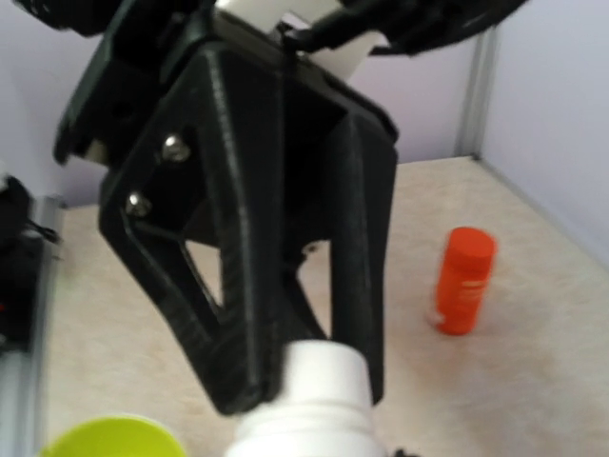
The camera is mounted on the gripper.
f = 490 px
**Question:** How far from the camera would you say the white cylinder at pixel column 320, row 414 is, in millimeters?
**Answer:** Close to 84 mm.

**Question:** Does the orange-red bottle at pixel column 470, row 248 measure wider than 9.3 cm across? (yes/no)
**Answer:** No.

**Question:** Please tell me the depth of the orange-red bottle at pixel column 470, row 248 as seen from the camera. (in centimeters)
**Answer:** 45.1 cm from the camera.

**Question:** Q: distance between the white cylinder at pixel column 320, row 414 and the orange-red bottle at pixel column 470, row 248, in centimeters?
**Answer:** Around 40.1 cm, point to point.

